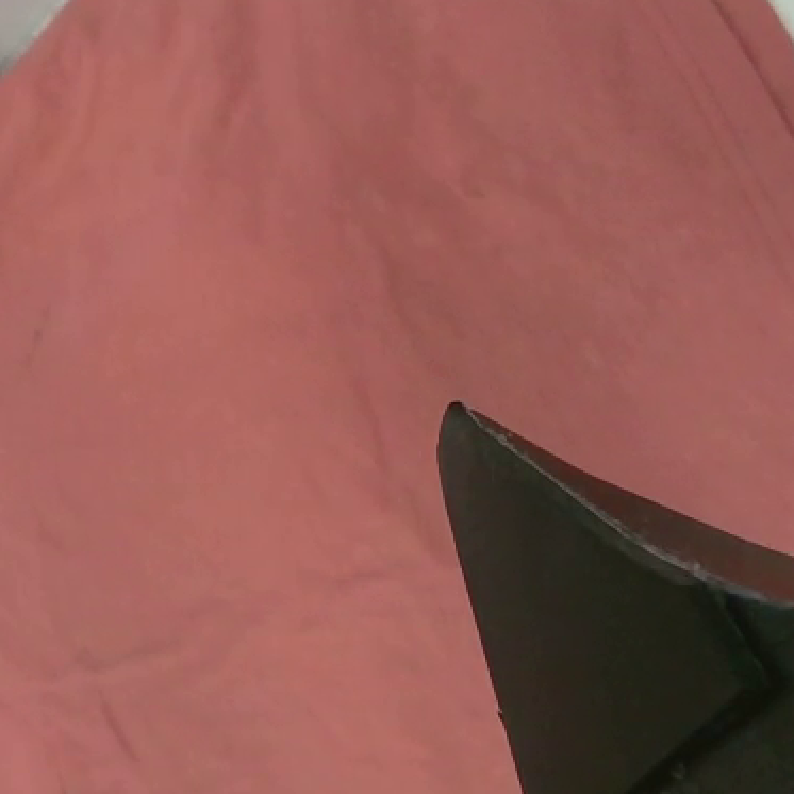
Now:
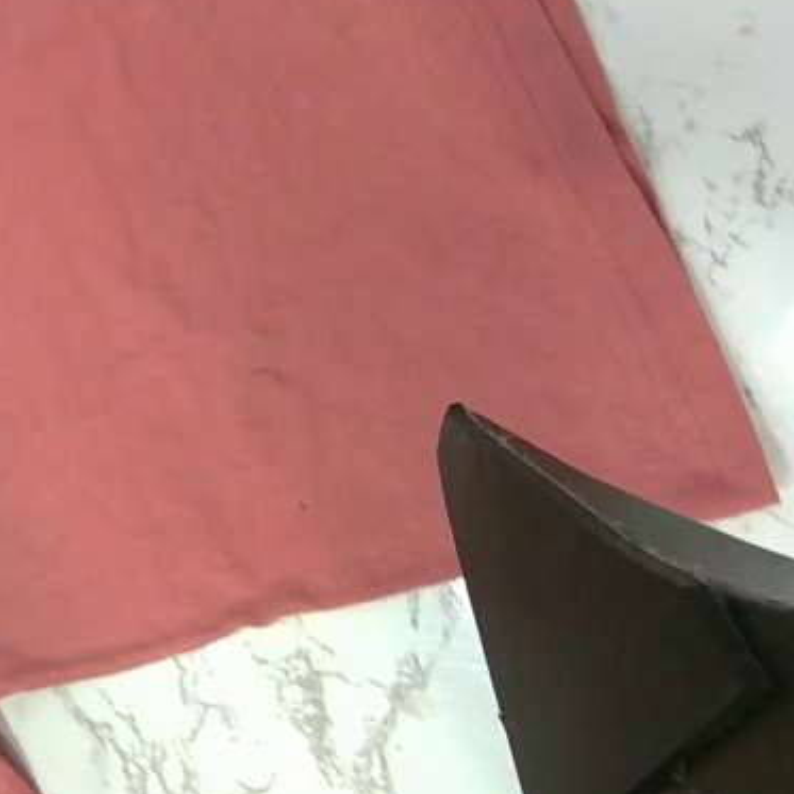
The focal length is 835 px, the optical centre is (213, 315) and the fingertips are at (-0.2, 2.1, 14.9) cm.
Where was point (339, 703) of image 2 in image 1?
out of view
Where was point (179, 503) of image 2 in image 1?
[410, 736]
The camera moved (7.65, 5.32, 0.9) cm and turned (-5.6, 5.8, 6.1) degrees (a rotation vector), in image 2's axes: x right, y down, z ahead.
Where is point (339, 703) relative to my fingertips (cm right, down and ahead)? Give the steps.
Match in image 1: out of view, so can't triangulate
Depth by eye ≈ 32.5 cm
Right of the camera = (x − centre x) × depth ÷ focal length = (339 − 213) × 32.5 ÷ 835 = 4.9 cm
Down from the camera = (y − centre y) × depth ÷ focal length = (703 − 315) × 32.5 ÷ 835 = 15.1 cm
Offset = (right, down, depth) − fingertips = (4.9, 15.1, 32.5) − (-0.2, 2.1, 14.9) = (5.1, 13.0, 17.6) cm
If I closed now, would that point be between the fingertips? no
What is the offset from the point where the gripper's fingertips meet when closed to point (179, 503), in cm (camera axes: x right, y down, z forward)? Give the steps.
Match in image 1: (410, 736)
Lens distortion: small
With the camera's turn undone = (410, 736) rotated by (5.6, -5.8, -6.1) degrees = (353, 614)
Shift in x = 353 − 179 = 174 px
Pixels from centre = 353 − 213 = 140 px
Depth = (focal length × move right − pixels from centre × move ahead) ÷ shift = (835 × 7.65 − 140 × 0.9) ÷ 174 = (6387.75 − 126) ÷ 174 = 6261.75 ÷ 174 = 36.0 cm
Right of the camera = (x − centre x) × depth ÷ focal length = (179 − 213) × 36.0 ÷ 835 = -1.5 cm
Down from the camera = (y − centre y) × depth ÷ focal length = (503 − 315) × 36.0 ÷ 835 = 8.1 cm
Offset = (right, down, depth) − fingertips = (-1.5, 8.1, 36.0) − (-0.2, 2.1, 14.9) = (-1.3, 6.0, 21.1) cm
If I closed now, would that point be between the fingertips? no
